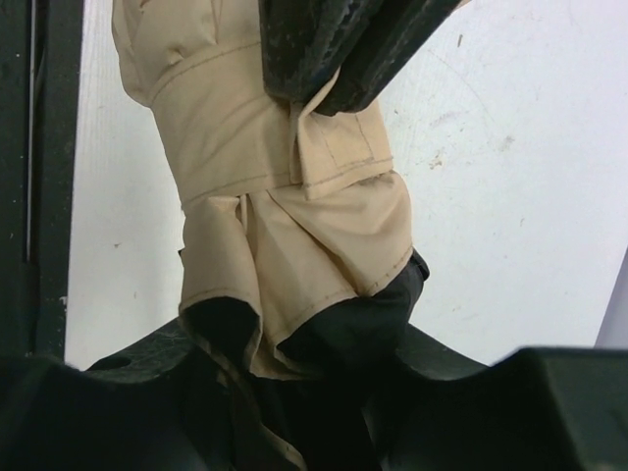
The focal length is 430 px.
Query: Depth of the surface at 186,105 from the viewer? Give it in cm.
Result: approx. 8.5 cm
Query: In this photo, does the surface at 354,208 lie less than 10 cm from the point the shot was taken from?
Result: yes
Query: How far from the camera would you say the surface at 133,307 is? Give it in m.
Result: approx. 0.393 m
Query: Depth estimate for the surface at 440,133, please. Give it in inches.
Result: approx. 18.1 in
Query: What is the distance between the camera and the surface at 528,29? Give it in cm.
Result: approx. 46.2 cm
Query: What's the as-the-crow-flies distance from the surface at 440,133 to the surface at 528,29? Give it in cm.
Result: approx. 15.0 cm
